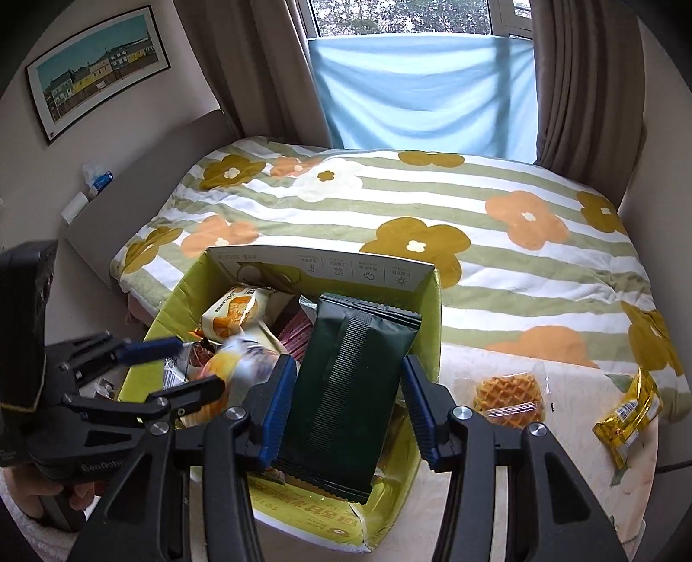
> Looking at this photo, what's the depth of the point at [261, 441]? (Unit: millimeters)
About 69 mm
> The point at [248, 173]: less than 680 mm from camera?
No
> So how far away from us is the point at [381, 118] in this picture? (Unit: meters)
About 1.125 m
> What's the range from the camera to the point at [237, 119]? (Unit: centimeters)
About 113.7 cm
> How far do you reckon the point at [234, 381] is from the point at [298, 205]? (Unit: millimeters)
About 811 mm
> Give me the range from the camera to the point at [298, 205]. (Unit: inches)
About 34.5 in
